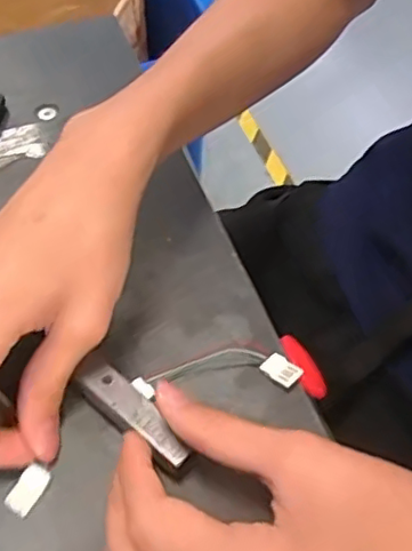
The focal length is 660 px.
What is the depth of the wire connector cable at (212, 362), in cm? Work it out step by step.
Endpoints: (132, 381), (304, 370)
True size ~ 8.1 cm
Size in pixels = sqrt((304 - 132)**2 + (381 - 370)**2) = 172 px
Depth = focal length * true size / size in pixels = 660 * 8.1 / 172 = 31.1 cm
